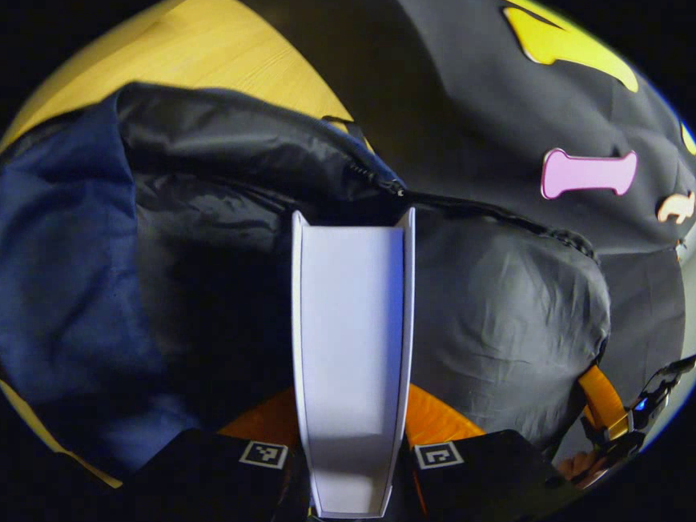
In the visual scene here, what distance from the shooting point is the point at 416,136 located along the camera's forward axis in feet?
1.322

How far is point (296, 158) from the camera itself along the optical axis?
0.465 ft

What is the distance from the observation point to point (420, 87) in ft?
0.940

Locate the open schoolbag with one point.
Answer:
(66, 255)

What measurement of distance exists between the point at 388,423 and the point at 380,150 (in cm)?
51.8

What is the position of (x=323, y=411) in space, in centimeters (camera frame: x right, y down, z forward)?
(-0.9, 6.1, 7.6)

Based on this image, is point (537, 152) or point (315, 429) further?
point (537, 152)

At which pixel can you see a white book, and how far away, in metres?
(353, 335), 0.081 metres

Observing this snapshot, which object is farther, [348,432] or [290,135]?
[290,135]

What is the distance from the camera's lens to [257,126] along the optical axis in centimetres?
11.3

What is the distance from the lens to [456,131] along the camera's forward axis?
1.173ft

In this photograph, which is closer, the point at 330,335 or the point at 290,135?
the point at 330,335

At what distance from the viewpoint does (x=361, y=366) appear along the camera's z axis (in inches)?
3.10

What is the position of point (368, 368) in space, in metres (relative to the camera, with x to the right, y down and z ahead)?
(0.007, 0.041, 0.079)

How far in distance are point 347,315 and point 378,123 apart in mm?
438

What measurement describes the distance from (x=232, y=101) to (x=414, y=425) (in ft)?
0.615

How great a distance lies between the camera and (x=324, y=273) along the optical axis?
3.34 inches

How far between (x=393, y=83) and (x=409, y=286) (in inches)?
15.03

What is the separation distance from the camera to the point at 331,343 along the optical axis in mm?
80
